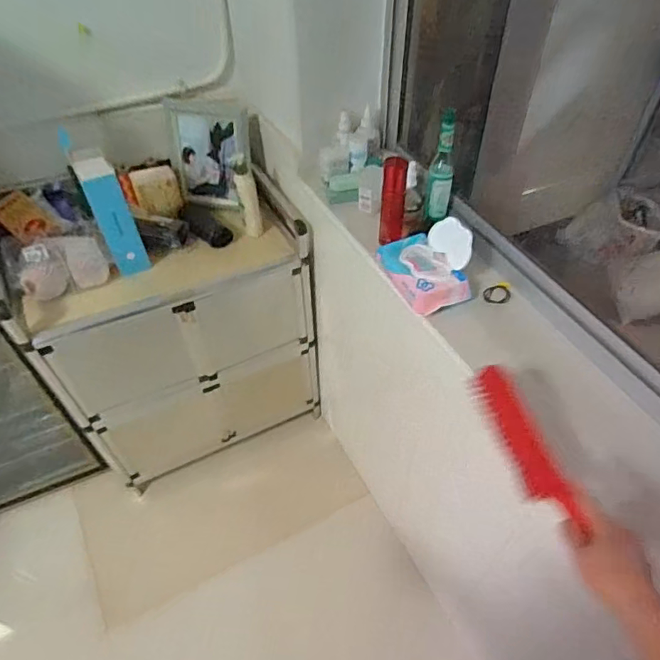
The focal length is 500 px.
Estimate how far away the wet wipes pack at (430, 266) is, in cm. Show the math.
Opposite edges: (382, 269), (471, 231)
True size ≈ 18.0 cm
Size in pixels = √((471 − 382)² + (269 − 231)²) = 97 px
Distance from the camera = focal length × true size ÷ size in pixels = 500 × 18.0 ÷ 97 = 92.8 cm
